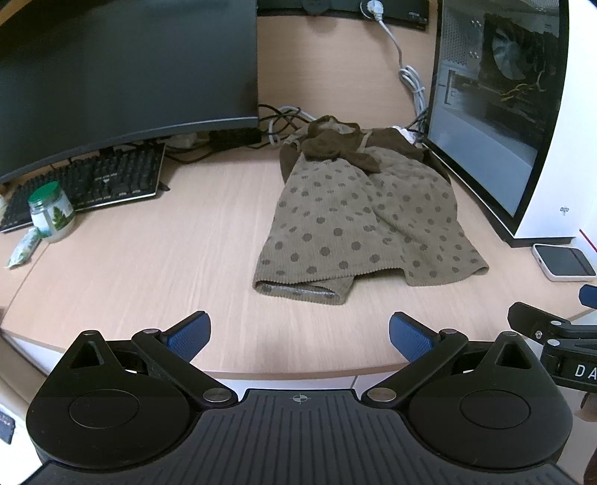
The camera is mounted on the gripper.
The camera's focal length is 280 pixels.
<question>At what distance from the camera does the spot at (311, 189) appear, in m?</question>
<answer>0.321 m</answer>
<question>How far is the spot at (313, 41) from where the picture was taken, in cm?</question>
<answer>49.1 cm</answer>
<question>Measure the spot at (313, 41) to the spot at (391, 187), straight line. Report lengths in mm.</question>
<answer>412 mm</answer>
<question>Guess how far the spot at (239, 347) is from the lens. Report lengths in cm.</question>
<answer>20.8 cm</answer>
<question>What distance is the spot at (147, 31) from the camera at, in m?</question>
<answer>0.296 m</answer>
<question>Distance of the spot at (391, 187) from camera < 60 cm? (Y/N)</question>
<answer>Y</answer>
